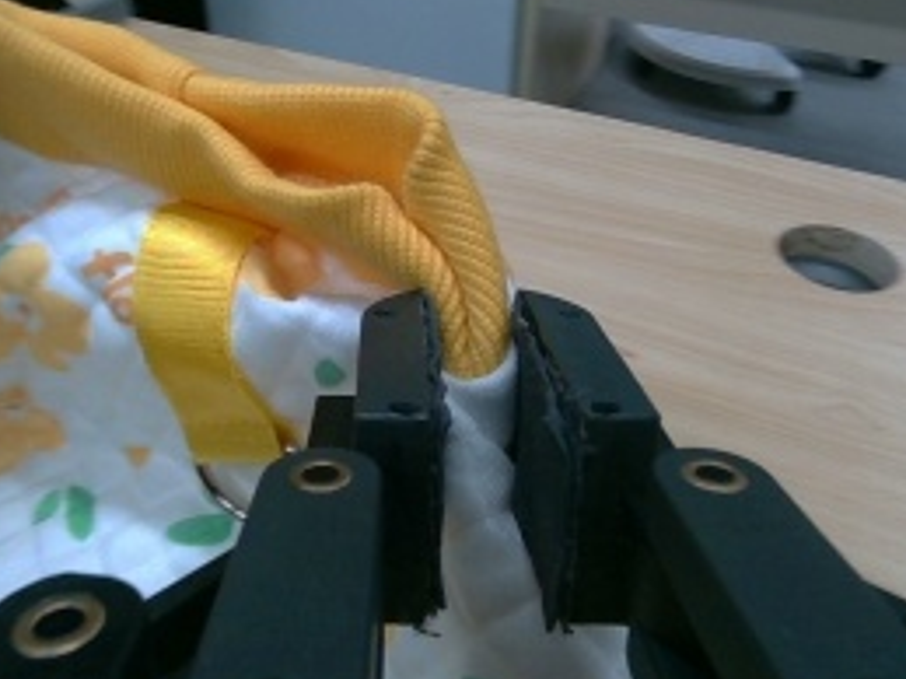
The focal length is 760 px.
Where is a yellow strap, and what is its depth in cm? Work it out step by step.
Position in the image: (197, 239)
Opposite edges: (190, 206), (221, 459)
Apparent size = √((221 − 190)² + (459 − 206)²) = 255 px
True size ≈ 3.7 cm
Distance from the camera = focal length × true size / apparent size = 760 × 3.7 / 255 = 11.0 cm
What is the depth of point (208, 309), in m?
0.098
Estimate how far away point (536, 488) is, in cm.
8.6
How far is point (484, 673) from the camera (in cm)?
8.9
